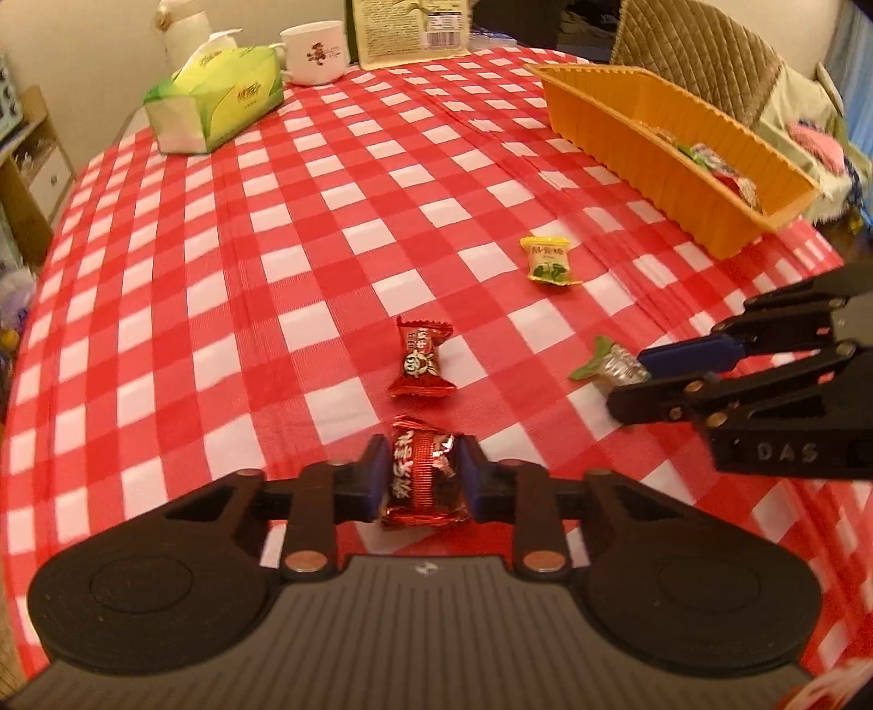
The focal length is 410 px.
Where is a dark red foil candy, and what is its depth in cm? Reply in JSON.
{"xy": [419, 378], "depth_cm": 18.2}
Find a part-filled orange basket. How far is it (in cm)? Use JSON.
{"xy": [610, 112], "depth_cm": 25.9}
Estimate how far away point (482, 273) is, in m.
0.24
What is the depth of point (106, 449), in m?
0.17
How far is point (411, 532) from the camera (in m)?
0.15
